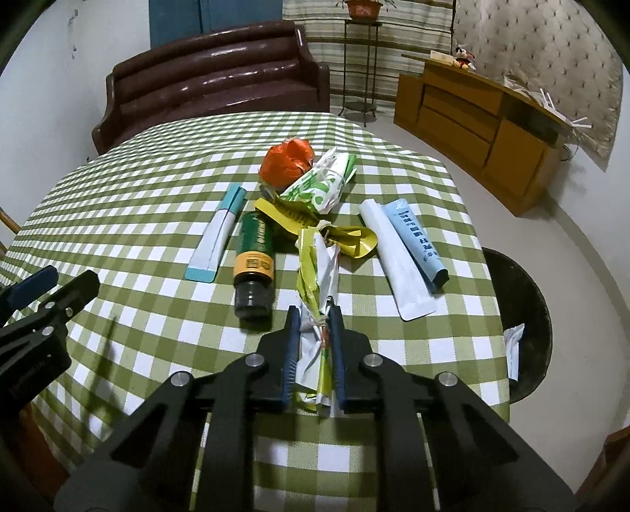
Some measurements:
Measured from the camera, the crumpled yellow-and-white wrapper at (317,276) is 12 centimetres away.
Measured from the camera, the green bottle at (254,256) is 13 centimetres away.
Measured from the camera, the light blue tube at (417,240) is 14 centimetres away.
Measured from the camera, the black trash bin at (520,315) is 27 centimetres away.
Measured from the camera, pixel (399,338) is 12 centimetres away.
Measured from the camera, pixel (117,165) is 29 centimetres away.
